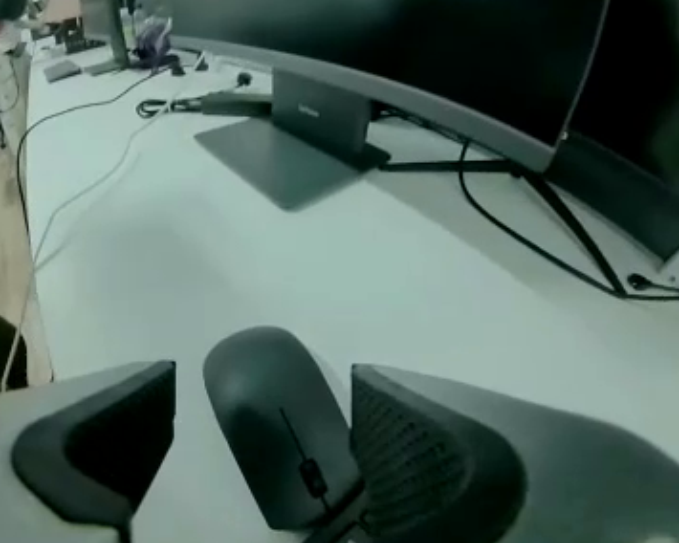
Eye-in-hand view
<question>Along the viewing direction, how far away is the surface at (301, 297) in m? Round it.</question>
<answer>By my estimate, the surface at (301, 297) is 0.22 m from the camera.</answer>
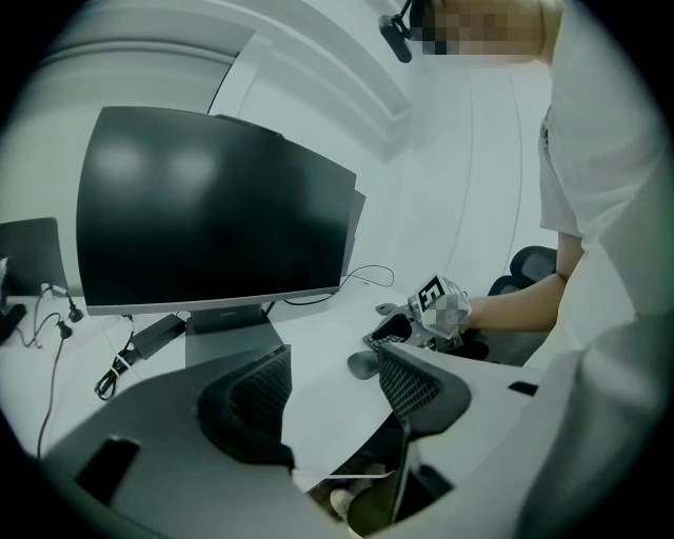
<question>Along the viewing direction, how far away is the surface at (261, 213) in m? Round it.</question>
<answer>By my estimate, the surface at (261, 213) is 0.26 m from the camera.</answer>
